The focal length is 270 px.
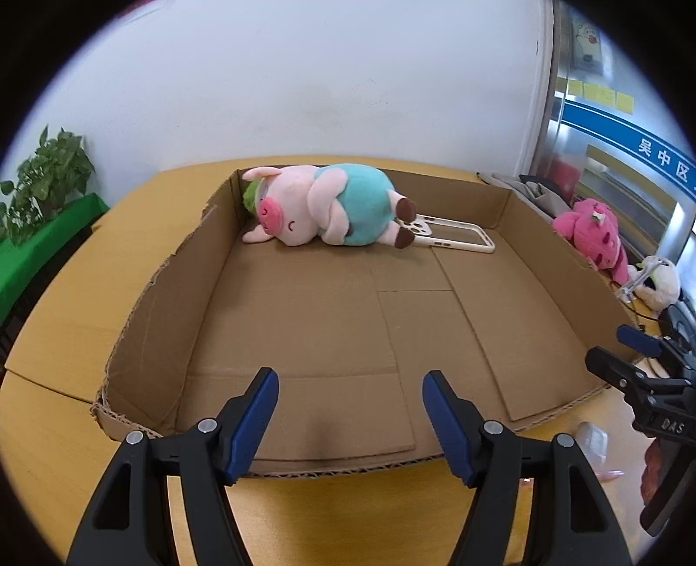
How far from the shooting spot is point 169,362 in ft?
0.51

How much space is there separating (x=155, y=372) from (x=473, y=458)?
0.18m

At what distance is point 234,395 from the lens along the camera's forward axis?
17.1cm

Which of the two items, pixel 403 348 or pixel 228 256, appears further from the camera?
pixel 228 256

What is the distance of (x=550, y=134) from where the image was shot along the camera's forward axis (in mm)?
647

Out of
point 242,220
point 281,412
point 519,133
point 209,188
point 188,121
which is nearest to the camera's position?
point 281,412

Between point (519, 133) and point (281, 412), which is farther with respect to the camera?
point (519, 133)

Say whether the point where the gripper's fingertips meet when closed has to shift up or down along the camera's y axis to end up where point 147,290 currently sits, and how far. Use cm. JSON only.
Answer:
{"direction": "up", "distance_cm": 4.2}

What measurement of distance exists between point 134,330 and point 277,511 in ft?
0.46

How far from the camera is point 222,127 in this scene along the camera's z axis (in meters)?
0.61

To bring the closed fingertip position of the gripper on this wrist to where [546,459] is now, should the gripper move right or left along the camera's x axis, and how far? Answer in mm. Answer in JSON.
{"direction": "right", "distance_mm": 60}

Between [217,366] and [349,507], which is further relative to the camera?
[217,366]

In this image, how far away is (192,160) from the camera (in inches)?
25.94

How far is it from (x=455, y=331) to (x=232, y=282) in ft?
0.74

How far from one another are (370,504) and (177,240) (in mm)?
389

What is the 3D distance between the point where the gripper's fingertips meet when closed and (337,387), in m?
0.06

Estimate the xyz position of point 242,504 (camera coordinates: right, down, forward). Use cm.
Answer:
(-6.7, 12.6, 12.2)

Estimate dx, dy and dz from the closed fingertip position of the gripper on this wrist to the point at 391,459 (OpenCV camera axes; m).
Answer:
(0.027, 0.066, 0.020)

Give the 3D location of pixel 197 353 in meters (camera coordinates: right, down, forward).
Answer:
(-0.125, 0.042, 0.191)

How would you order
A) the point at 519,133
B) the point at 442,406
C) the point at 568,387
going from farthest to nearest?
1. the point at 519,133
2. the point at 568,387
3. the point at 442,406

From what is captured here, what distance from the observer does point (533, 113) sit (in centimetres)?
62.3

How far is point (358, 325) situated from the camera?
23.1 cm

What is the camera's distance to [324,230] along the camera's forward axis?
0.28 metres

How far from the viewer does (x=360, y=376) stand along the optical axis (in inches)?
7.66

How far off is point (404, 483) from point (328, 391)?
8.4 cm

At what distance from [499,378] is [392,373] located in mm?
97

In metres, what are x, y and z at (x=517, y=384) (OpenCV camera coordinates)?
(0.148, 0.072, 0.195)
